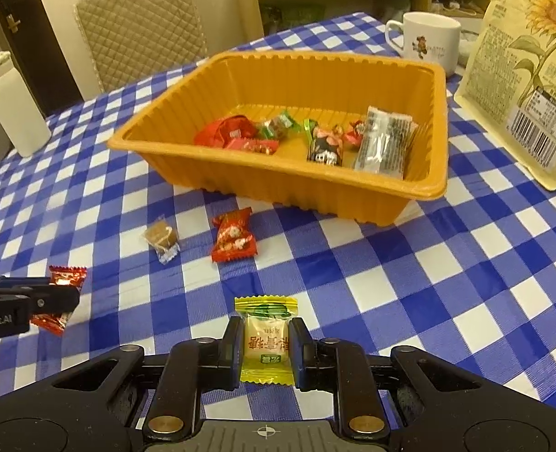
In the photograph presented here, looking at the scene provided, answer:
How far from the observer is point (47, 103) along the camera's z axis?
8.304ft

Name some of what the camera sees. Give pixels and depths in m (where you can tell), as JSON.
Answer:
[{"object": "white mug", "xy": [427, 39], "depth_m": 0.375}, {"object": "quilted chair", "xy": [140, 32], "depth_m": 0.995}, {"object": "clear-wrapped brown candy", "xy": [161, 236]}, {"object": "red packet", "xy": [233, 236], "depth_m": 0.248}, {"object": "orange tray", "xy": [267, 183], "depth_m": 0.260}, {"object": "sunflower-seed bag", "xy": [551, 50]}]

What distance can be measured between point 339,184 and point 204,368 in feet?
0.553

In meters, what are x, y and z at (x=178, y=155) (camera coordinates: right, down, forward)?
(-0.073, -0.053, 0.243)

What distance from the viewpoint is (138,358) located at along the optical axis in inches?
3.15

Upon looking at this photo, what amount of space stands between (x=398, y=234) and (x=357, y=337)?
3.48 inches

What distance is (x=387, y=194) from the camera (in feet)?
0.714

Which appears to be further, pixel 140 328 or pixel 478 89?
pixel 478 89

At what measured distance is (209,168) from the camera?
0.269 meters

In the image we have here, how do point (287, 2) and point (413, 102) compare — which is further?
point (287, 2)

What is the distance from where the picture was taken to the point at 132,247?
275 millimetres

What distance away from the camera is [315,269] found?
0.237m

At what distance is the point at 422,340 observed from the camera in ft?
0.624

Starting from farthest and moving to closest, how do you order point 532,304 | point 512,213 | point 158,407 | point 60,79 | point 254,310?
point 60,79 > point 512,213 > point 532,304 > point 254,310 > point 158,407

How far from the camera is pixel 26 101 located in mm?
415

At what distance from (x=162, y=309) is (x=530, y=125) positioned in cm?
37.5

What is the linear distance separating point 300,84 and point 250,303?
11.87 inches

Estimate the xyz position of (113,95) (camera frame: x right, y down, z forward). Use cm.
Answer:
(-28.6, -23.4, 52.2)
